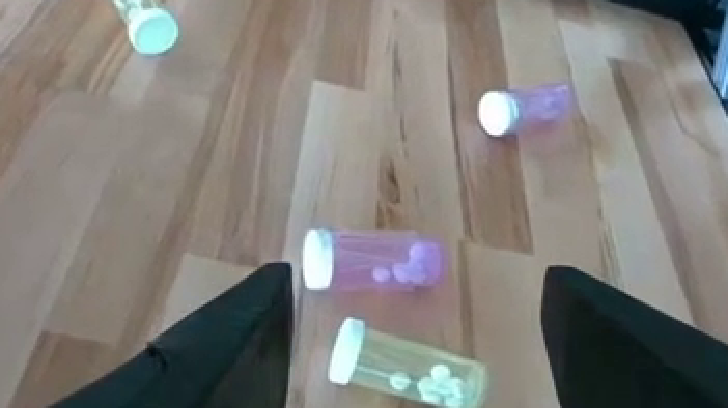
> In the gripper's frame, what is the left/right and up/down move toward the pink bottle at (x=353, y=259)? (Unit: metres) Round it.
left: 0.02, down: 0.08
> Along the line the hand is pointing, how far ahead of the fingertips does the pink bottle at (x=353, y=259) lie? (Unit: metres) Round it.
0.17
